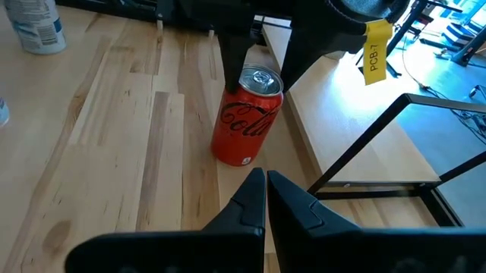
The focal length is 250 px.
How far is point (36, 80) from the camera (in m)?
0.333
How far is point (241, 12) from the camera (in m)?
0.173
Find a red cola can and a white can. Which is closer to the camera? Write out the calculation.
Red cola can: at (250, 106), depth ~ 24.9 cm
White can: at (33, 14), depth ~ 32.5 cm
Comparison: 24.9 < 32.5
Answer: red cola can
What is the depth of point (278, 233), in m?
0.081
